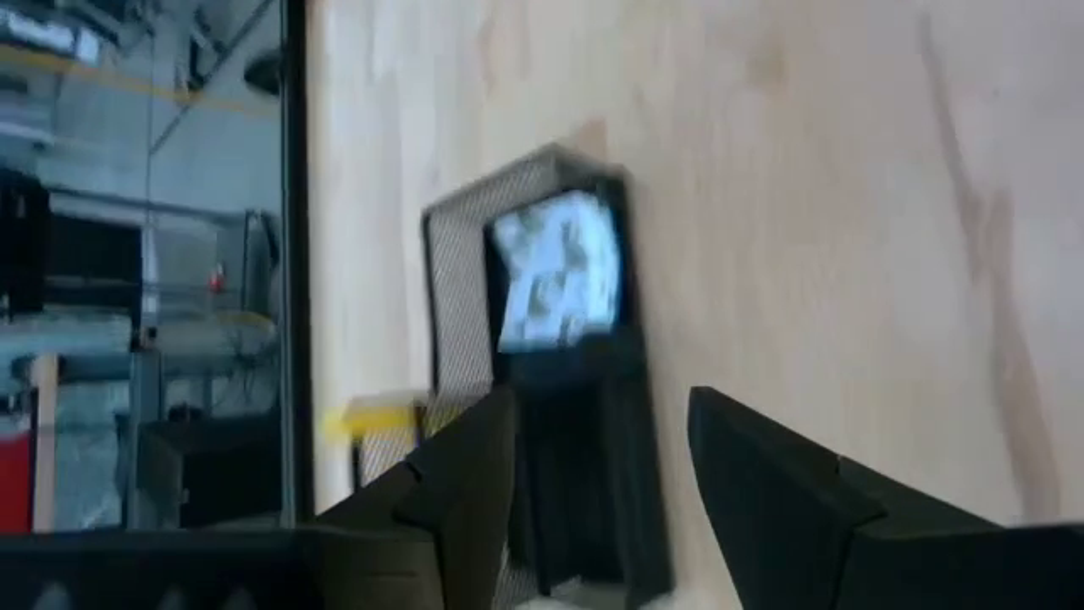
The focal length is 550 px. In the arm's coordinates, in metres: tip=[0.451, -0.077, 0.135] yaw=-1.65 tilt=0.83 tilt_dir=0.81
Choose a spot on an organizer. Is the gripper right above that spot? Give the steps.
Organizer: pixel (546, 382)
Where the gripper would land: (803, 396)
Offset right in the picture ≈ -0.100 m
Offset up in the picture ≈ 0.006 m
Picture right, in the arm's axes = (cos(yaw), sin(yaw)) = (cos(-1.65), sin(-1.65)) = (-0.079, -0.997)
Picture up, in the arm's axes = (-sin(yaw), cos(yaw)) = (0.997, -0.079)
Move = offset right · picture right + offset up · picture up = -0.100 · (-0.079, -0.997) + 0.006 · (0.997, -0.079) = (0.014, 0.099) m
Target = tip + move = (0.451, -0.077) + (0.014, 0.099) = (0.465, 0.022) m
Distance to move = √(0.014² + 0.099²) = 0.100 m
Lined up (within 0.02 m)? 0.100 ≥ 0.02, so no
